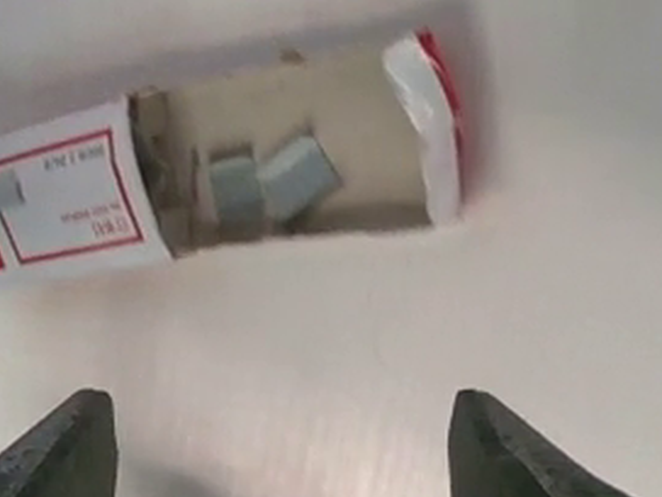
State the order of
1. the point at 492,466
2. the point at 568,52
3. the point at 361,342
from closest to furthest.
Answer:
the point at 492,466
the point at 568,52
the point at 361,342

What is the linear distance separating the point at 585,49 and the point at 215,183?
0.281 feet

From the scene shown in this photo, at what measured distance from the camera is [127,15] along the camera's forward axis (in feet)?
0.81

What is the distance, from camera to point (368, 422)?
0.22 meters

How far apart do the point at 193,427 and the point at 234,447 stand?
13 millimetres

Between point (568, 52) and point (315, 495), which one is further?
point (315, 495)

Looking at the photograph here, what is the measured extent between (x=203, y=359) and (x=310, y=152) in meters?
0.06

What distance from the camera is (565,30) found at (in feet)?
0.63

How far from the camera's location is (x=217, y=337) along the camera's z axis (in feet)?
0.80

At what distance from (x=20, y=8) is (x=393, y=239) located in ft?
0.39

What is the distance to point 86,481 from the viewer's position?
121 millimetres

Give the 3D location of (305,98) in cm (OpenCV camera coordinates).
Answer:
(-0.6, -3.1, 21.9)

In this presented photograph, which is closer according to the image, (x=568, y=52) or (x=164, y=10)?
(x=568, y=52)

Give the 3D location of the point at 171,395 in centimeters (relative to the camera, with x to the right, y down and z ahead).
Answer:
(-3.9, 3.6, 25.2)

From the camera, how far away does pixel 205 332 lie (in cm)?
24.4

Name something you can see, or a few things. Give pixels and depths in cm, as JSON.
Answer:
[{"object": "staples", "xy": [266, 183], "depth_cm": 22.6}]

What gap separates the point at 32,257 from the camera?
253 mm

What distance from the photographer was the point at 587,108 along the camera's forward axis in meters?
0.19
